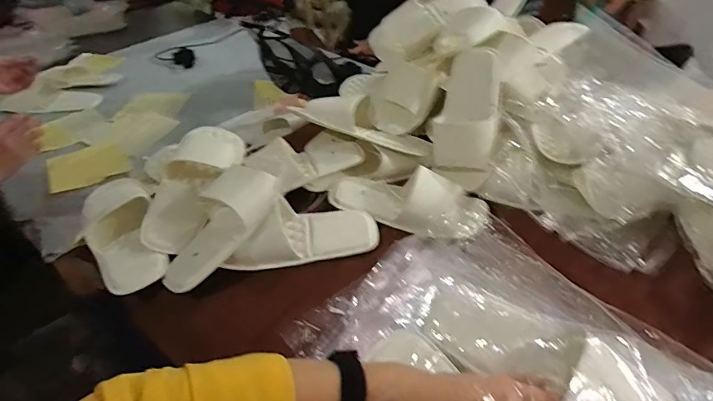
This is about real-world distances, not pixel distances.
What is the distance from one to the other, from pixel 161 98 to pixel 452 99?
0.816 meters

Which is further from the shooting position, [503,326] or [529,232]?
[529,232]

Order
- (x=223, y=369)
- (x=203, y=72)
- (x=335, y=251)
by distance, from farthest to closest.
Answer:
(x=203, y=72)
(x=335, y=251)
(x=223, y=369)

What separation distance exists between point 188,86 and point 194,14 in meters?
0.666

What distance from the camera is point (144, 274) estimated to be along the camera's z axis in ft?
1.896

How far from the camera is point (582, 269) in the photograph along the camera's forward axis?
61.6 cm

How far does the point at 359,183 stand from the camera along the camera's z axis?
0.719 m

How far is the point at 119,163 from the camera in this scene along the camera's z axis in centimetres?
97.8

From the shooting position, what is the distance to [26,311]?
2.969 feet

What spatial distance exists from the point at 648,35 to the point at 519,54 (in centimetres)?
65.1

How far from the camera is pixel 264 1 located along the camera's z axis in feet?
6.109

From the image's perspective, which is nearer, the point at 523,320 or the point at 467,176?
the point at 523,320

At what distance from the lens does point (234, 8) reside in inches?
72.24

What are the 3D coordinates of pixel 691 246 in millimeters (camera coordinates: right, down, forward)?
(452, 62, 603)

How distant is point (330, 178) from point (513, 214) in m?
0.291

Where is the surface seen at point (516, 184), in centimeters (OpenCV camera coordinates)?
(24.0, -2.4, 67.0)

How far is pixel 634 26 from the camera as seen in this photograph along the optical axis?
3.859 feet

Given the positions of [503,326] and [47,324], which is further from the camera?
[47,324]

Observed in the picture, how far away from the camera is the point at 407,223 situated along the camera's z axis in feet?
2.118

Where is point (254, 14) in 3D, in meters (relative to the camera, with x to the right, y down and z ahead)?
(-0.427, -0.782, 1.874)

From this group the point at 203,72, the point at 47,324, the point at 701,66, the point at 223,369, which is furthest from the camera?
the point at 203,72

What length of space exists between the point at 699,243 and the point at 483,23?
0.464m

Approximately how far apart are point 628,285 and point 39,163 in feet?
3.641
